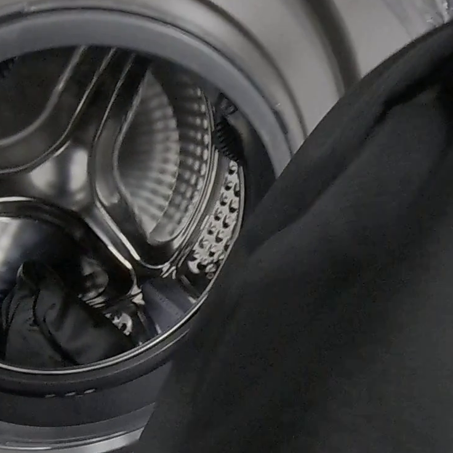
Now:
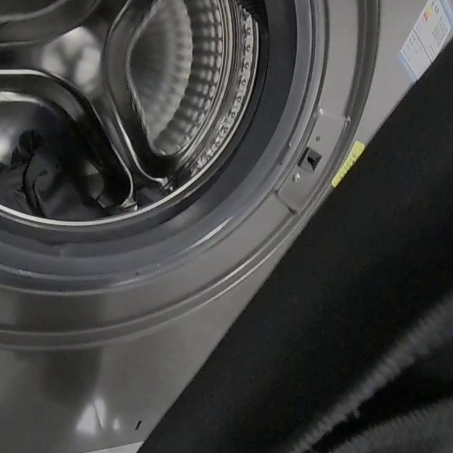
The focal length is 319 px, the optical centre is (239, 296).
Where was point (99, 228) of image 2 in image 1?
[113, 367]
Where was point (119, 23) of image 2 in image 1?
[102, 131]
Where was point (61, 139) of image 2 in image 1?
[58, 243]
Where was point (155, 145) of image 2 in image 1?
[153, 234]
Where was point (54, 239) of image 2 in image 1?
[75, 388]
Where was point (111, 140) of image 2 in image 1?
[108, 244]
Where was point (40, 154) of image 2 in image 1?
[47, 288]
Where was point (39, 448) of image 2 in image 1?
out of view
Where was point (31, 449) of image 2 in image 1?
out of view
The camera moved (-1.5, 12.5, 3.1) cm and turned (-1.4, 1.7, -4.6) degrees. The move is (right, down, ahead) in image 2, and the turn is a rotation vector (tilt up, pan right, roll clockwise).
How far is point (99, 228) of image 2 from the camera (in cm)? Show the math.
Same point in image 1: (113, 367)
Lens distortion: too large to triangulate
Depth: about 29.0 cm
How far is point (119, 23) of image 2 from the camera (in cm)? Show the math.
Same point in image 1: (102, 131)
Lens distortion: too large to triangulate
Depth: about 32.6 cm
